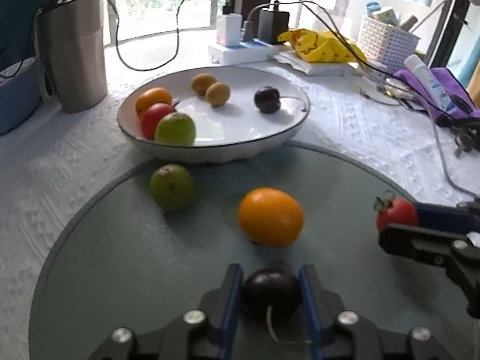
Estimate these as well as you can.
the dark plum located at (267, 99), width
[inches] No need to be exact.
~1 inch
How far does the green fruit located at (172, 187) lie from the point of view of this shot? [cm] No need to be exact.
~14 centimeters
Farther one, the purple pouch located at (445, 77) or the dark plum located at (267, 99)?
the purple pouch
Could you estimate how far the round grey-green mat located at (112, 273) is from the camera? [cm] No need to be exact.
~12 centimeters
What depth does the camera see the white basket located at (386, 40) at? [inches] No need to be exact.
~13 inches
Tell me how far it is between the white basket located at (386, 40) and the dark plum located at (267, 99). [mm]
~324 millimeters
